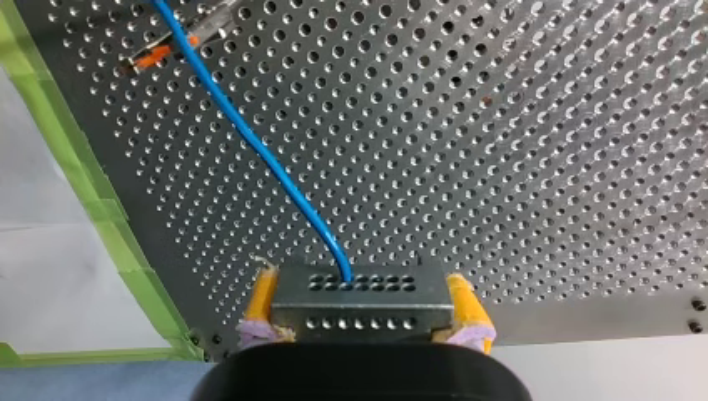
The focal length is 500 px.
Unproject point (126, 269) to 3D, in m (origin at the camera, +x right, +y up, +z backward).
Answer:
(-0.248, -0.060, -0.544)

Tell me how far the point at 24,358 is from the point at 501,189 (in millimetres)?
673

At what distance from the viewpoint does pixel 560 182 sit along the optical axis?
413 mm

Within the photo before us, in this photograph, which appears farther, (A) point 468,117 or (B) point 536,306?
(B) point 536,306

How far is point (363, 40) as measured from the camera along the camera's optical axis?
0.369m

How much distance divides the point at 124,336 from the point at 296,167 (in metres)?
0.354

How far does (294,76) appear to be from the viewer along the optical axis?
38.8 cm

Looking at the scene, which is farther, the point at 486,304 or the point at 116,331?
the point at 116,331

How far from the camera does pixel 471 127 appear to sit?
395 mm

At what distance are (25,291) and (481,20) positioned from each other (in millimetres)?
595

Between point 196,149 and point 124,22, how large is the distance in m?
0.112

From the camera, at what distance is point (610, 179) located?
40.5 cm

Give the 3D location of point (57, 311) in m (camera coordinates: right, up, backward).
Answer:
(-0.362, -0.118, -0.613)

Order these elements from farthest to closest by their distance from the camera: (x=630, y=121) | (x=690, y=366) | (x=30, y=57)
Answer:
1. (x=690, y=366)
2. (x=30, y=57)
3. (x=630, y=121)

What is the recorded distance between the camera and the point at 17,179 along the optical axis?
0.498 m

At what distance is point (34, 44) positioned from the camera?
1.318ft

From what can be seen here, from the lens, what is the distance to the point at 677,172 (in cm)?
39.4
